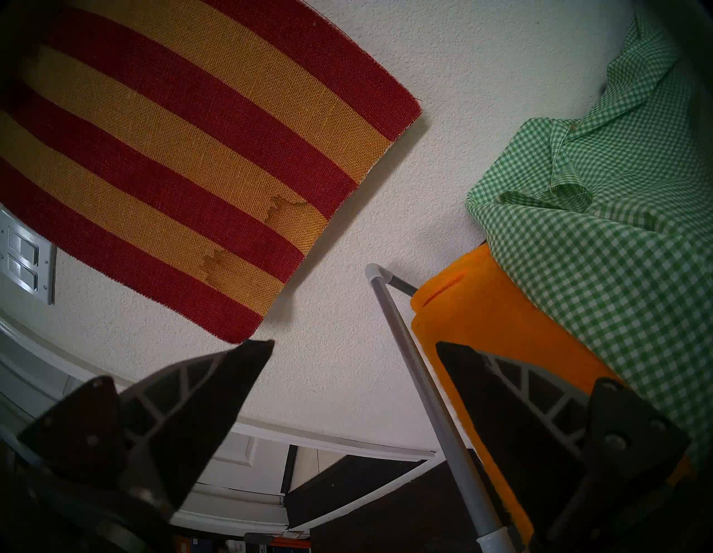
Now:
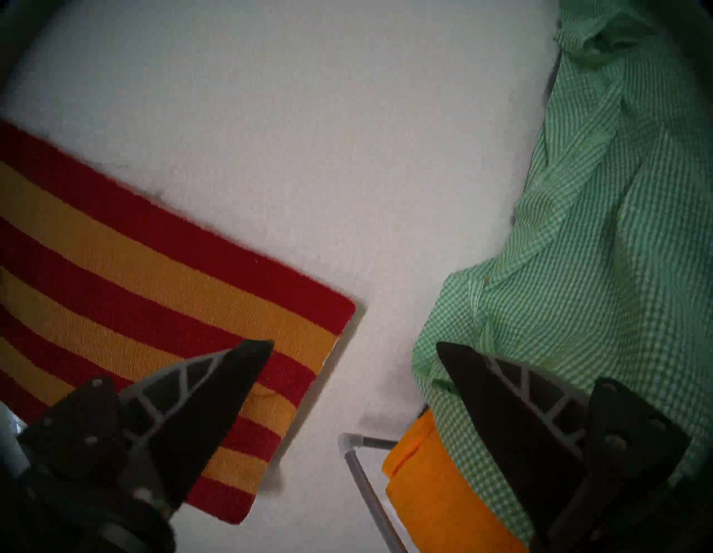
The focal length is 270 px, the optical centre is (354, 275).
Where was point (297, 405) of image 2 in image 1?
[328, 217]
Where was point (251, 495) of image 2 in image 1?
[257, 316]
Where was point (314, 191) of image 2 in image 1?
out of view
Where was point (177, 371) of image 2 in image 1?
on the gripper
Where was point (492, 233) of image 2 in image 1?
[582, 91]
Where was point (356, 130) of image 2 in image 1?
out of view
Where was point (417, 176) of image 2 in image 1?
out of view
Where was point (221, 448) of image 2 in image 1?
[237, 257]
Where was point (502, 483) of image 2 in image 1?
[590, 292]
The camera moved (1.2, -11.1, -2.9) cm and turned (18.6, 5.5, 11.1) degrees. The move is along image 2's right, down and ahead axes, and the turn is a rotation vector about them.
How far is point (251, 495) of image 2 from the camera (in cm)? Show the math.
Match in image 1: (257, 316)
Lens distortion: too large to triangulate
Depth ≈ 30.0 cm
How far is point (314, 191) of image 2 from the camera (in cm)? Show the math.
Match in image 1: out of view, so can't triangulate
Depth ≈ 28.8 cm
